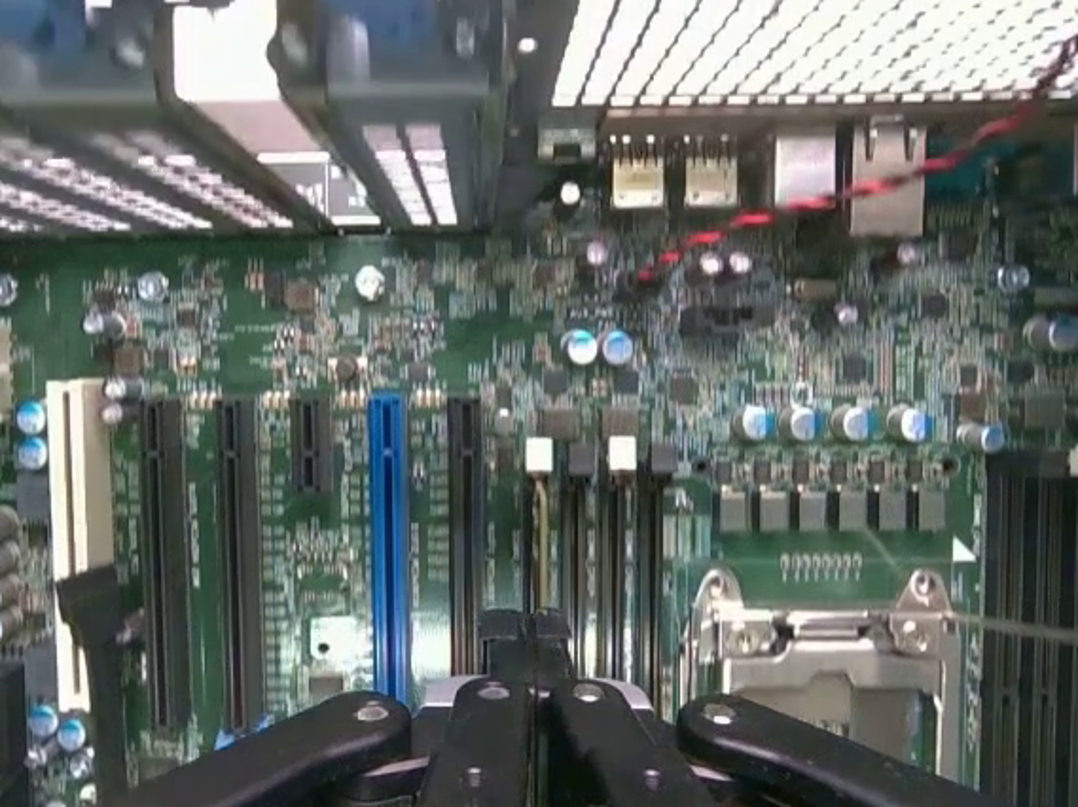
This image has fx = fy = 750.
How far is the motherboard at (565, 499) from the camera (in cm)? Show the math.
Actual size: about 26.5 cm
Opposite edges: (16, 514), (986, 489)
Size in the image = sqrt((986 - 16)^2 + (514 - 489)^2) = 970 px
Depth = focal length * actual size / size in the image = 750 * 26.5 / 970 = 20.5 cm
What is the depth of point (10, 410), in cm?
20.5
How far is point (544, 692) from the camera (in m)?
0.106
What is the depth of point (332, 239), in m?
0.202
